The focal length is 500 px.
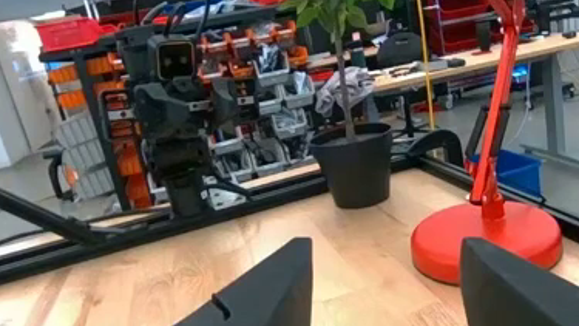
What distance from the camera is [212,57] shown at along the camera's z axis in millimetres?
2174

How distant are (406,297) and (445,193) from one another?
0.252 meters

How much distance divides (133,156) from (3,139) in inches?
130.07

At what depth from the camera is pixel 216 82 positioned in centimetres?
59.6

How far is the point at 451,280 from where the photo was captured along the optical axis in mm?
441

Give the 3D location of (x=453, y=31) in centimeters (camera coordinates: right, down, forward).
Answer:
(117.2, -93.8, 348.3)

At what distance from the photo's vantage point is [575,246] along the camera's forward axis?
17.76 inches

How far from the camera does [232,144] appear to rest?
2262 mm

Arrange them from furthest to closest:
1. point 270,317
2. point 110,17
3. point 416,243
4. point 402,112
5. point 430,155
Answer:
point 402,112, point 110,17, point 430,155, point 416,243, point 270,317

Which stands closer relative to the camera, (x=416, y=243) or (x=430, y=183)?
(x=416, y=243)

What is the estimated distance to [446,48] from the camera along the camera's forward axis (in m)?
3.513

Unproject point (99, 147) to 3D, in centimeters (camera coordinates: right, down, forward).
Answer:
(-94.2, -7.6, 259.6)

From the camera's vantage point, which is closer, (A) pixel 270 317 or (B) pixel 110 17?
(A) pixel 270 317

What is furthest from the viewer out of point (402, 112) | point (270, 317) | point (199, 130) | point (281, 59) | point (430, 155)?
point (402, 112)

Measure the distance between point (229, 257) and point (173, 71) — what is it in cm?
23.5

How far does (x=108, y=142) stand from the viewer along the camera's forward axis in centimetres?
242.1

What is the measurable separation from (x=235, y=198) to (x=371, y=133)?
0.231 meters

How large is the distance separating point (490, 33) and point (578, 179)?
116.5cm

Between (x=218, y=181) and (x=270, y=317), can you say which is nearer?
(x=270, y=317)

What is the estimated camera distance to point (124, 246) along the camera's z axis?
72.6 centimetres

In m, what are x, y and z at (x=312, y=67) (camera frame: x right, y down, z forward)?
(0.116, -0.456, 2.393)

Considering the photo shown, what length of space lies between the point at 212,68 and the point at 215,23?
0.200 metres

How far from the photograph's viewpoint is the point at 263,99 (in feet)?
7.550
